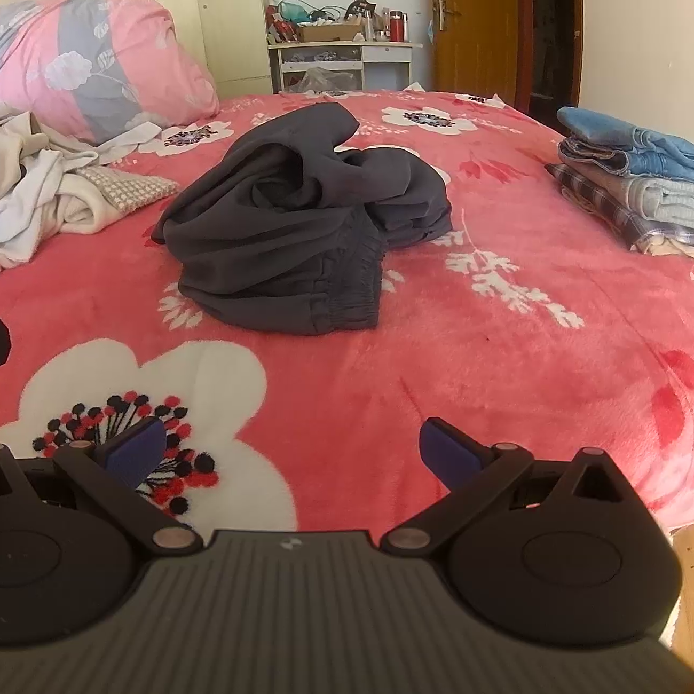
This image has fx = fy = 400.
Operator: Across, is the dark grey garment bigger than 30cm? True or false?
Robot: false
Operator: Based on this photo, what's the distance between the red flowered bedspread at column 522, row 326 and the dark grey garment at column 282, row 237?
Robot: 19.2cm
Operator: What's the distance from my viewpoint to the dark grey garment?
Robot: Maybe 27.5cm.
